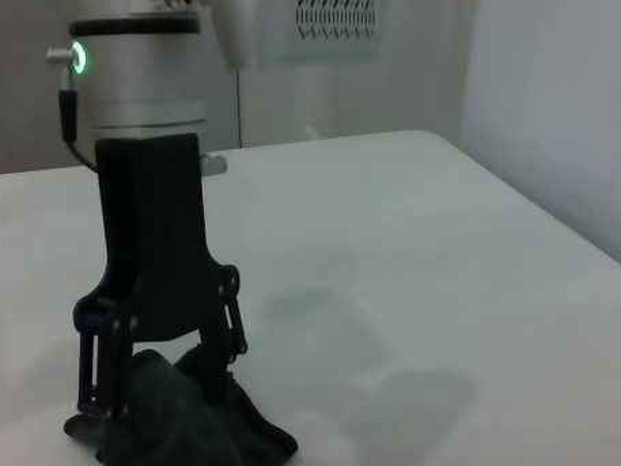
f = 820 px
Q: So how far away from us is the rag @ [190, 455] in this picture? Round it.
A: 38 cm
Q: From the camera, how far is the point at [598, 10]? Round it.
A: 67 cm
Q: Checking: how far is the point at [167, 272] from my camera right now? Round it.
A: 36 cm
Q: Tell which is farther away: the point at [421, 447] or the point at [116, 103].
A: the point at [421, 447]
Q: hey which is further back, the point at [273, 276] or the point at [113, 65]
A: the point at [273, 276]
